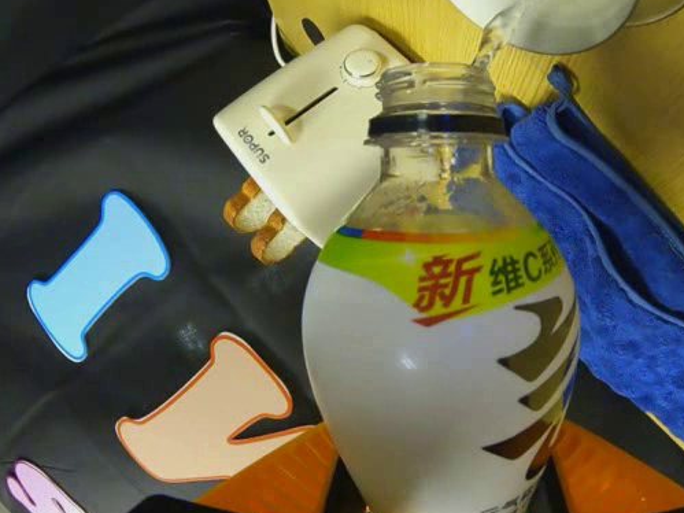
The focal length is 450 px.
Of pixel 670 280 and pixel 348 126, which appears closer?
pixel 670 280

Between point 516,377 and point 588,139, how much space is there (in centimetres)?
19.0

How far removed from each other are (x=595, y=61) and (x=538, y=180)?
0.341ft

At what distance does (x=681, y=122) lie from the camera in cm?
14.3

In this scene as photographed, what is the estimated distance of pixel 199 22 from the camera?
72.5 cm

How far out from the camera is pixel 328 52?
33.8 cm

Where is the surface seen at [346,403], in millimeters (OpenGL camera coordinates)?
(0, -34, -86)

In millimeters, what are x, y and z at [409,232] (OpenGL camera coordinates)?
(13, 5, -84)

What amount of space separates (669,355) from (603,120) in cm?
21.1

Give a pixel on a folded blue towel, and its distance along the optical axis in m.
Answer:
[654,309], 0.229 m

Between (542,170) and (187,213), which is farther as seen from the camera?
(187,213)

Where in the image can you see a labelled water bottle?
[439, 336]

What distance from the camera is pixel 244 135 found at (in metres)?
0.34

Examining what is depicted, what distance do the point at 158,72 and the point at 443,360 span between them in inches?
33.13

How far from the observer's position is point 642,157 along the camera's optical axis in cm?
18.1

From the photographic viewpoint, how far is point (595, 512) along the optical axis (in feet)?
0.22

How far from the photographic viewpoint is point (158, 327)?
0.66 m

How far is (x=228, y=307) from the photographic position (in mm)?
657

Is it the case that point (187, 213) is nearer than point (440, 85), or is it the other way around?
point (440, 85)
